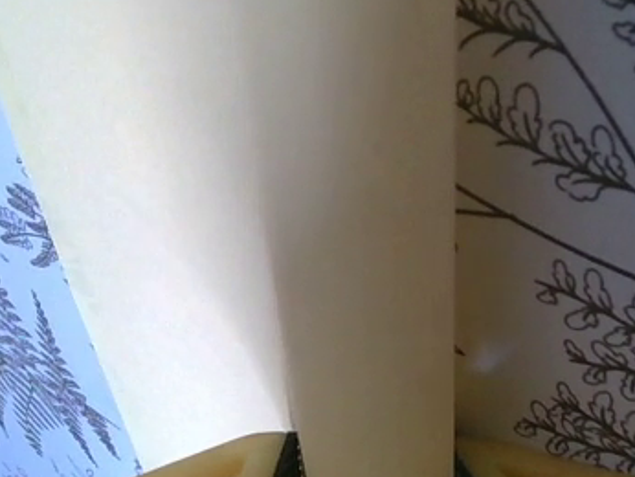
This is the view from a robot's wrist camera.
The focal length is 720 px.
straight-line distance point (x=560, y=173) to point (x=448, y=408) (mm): 31
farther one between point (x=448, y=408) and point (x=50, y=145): point (x=50, y=145)
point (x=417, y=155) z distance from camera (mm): 65
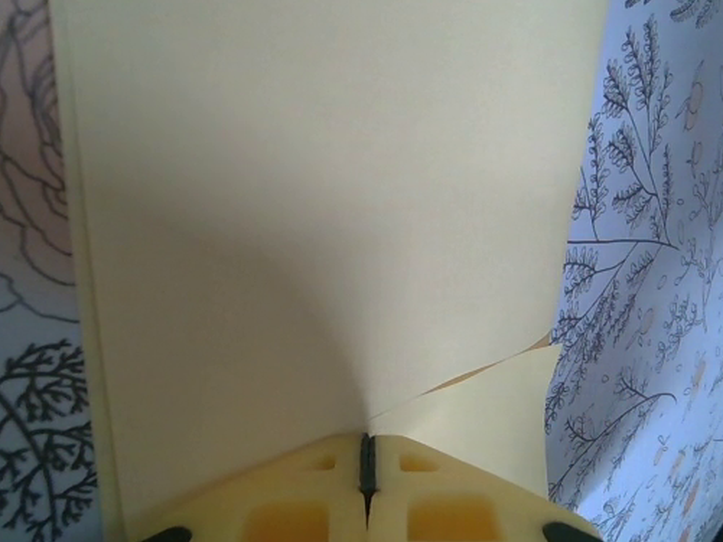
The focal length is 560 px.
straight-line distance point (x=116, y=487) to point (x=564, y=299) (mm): 106
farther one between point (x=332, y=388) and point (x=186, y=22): point (x=332, y=388)
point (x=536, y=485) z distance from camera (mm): 153
